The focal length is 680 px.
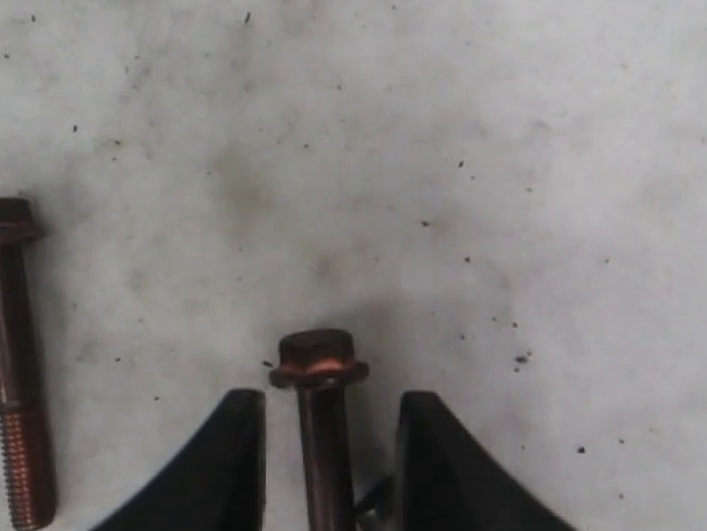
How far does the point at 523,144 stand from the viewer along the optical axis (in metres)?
0.143

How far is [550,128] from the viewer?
0.142 metres

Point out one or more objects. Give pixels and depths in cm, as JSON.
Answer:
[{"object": "rusty brown bolt", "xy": [324, 466], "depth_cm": 13.6}]

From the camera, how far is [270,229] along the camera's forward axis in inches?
5.88

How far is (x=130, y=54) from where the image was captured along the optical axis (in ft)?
0.506

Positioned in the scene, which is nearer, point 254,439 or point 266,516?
point 254,439

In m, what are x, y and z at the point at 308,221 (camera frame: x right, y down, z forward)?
(-0.010, -0.010, 0.148)

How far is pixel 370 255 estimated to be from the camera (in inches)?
5.76

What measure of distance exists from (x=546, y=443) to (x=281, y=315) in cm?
6.1

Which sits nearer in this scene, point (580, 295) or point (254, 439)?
point (254, 439)

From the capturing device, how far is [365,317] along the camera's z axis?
14.6cm

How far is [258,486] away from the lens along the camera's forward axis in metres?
0.109

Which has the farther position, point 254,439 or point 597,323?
point 597,323

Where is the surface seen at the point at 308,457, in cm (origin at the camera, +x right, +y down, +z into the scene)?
(-0.9, 3.9, 13.8)

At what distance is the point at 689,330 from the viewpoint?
0.453 ft

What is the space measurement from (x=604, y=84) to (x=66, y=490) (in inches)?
5.76

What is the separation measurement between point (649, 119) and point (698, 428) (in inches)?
2.42

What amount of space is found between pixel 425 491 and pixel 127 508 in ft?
0.132
